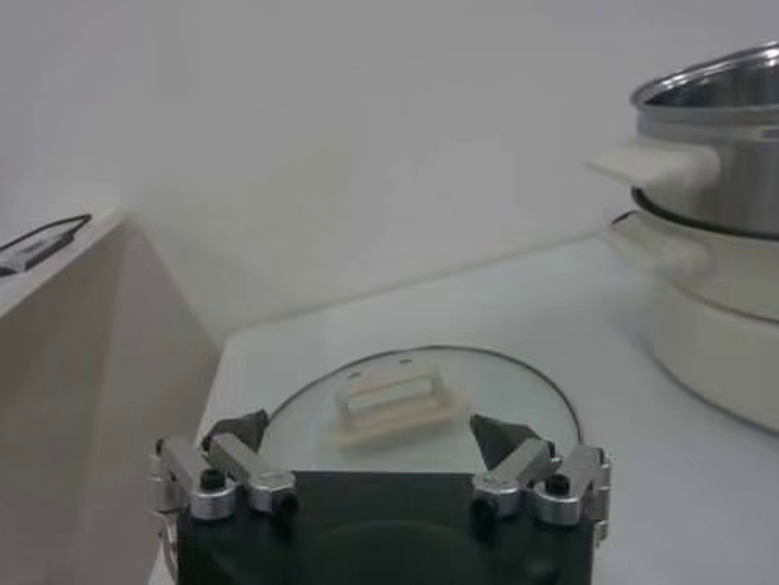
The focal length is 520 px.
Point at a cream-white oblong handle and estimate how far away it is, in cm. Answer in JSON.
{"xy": [663, 167], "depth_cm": 31.8}
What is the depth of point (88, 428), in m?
0.798
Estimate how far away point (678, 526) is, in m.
0.317
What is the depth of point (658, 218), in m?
0.364
